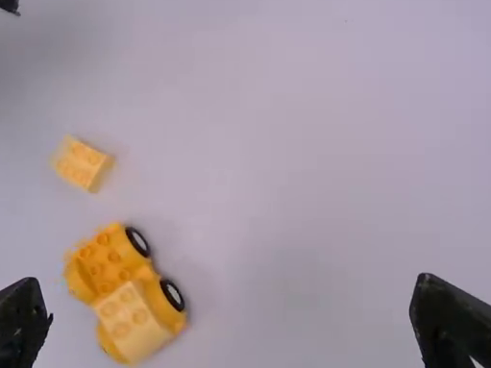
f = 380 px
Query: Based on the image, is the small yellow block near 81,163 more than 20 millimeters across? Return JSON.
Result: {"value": true}
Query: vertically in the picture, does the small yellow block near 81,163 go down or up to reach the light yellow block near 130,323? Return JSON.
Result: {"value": "down"}
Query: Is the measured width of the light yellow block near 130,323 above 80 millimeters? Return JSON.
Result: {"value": false}
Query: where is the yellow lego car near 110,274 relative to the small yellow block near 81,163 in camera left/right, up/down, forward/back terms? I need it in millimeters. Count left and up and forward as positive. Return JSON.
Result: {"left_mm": -31, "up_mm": -82, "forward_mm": -24}
